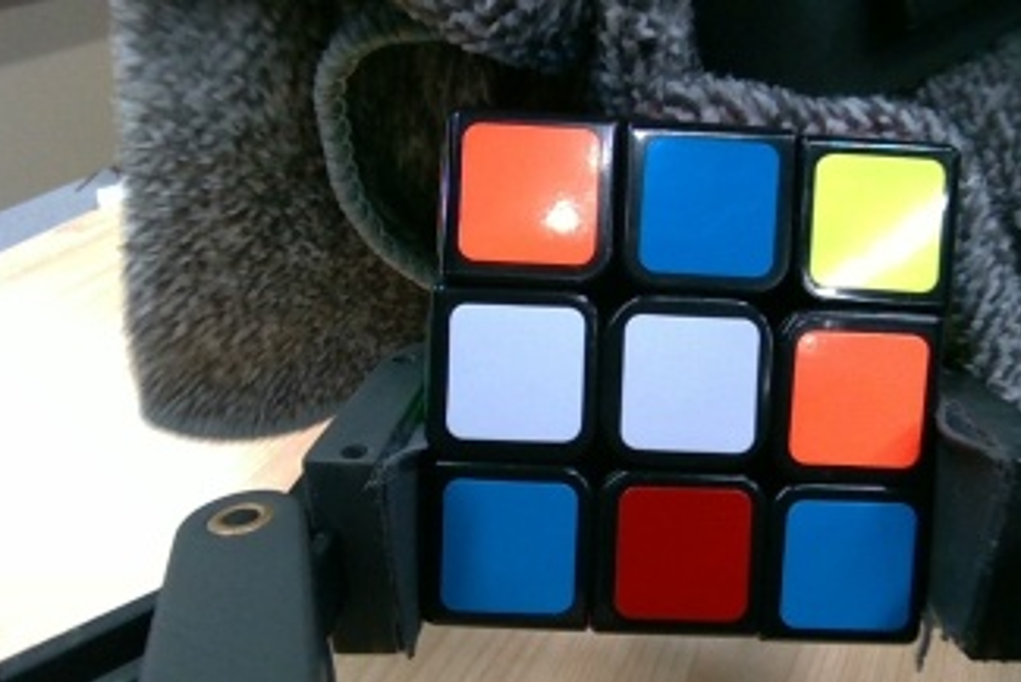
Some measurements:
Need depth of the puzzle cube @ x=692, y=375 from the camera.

about 82 mm

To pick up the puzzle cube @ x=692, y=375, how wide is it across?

about 60 mm

